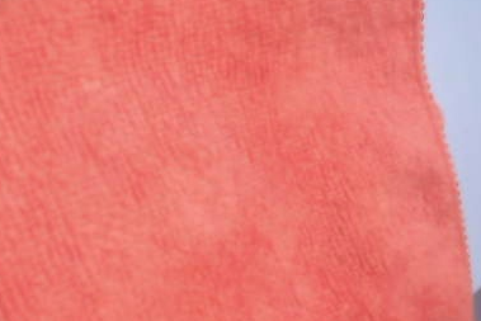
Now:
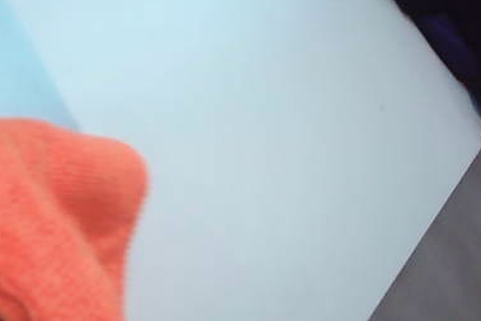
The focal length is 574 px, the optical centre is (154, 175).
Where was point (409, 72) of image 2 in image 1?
out of view
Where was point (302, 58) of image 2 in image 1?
out of view
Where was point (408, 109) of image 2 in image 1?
out of view
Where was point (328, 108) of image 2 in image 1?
out of view
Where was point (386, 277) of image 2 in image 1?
out of view
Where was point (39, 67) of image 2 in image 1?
out of view
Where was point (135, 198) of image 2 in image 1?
moved
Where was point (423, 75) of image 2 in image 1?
out of view
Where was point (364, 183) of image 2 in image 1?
out of view
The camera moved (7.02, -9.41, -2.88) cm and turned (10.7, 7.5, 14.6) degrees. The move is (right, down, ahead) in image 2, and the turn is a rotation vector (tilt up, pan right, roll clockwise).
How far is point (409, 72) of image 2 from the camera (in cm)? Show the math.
Match in image 1: out of view, so can't triangulate
Depth by eye ≈ 60.5 cm
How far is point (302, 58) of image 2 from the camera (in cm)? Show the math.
Match in image 1: out of view, so can't triangulate
Depth by eye ≈ 47.3 cm
